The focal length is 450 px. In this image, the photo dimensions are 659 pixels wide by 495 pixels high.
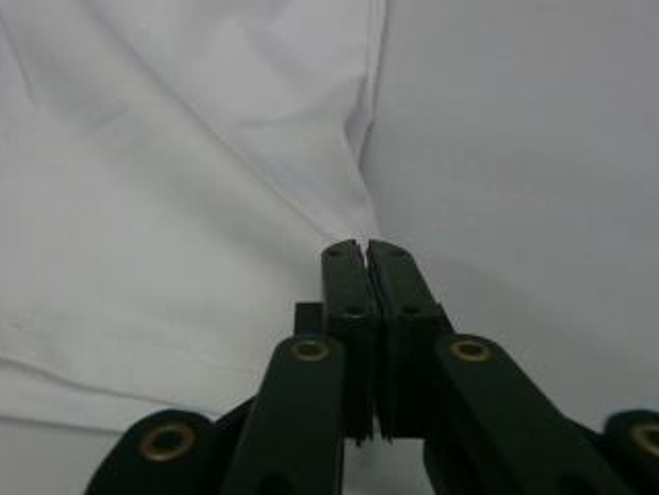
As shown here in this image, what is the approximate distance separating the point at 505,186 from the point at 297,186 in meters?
0.07

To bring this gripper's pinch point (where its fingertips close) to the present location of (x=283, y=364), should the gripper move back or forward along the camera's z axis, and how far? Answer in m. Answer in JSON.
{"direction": "back", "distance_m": 0.046}

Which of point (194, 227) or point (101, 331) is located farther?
point (194, 227)

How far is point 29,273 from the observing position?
125 millimetres

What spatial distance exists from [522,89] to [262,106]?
0.10 m

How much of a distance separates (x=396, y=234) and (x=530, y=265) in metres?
0.04

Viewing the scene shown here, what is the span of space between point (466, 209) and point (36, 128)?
158 mm

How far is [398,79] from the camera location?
173 mm

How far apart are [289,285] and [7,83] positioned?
14.8 cm

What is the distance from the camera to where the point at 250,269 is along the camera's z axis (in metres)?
0.12

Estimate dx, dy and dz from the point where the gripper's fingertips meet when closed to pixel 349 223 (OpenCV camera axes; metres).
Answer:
(-0.002, -0.013, 0.013)

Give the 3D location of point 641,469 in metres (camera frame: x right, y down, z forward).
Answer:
(0.035, 0.025, 0.051)

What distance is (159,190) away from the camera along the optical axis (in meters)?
0.14

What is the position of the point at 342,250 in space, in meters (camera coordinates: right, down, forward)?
(0.003, 0.001, 0.099)

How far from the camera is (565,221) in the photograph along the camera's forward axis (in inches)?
5.59

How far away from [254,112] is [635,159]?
0.13m

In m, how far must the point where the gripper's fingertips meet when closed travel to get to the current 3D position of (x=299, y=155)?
0.05

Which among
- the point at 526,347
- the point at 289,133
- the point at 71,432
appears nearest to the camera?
the point at 71,432

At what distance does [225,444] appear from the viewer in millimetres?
59

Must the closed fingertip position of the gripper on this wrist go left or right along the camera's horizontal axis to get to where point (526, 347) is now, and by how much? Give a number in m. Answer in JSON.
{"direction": "right", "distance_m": 0.047}

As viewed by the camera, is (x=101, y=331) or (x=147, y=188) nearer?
(x=101, y=331)

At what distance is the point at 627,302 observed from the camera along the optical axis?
0.13 m

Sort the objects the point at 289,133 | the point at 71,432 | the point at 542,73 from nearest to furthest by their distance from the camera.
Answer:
the point at 71,432 → the point at 289,133 → the point at 542,73

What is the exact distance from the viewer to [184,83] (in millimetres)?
164

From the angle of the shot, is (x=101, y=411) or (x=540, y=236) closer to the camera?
(x=101, y=411)

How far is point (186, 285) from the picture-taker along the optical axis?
120mm

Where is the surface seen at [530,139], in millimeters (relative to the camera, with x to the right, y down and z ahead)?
(70, -38, 157)
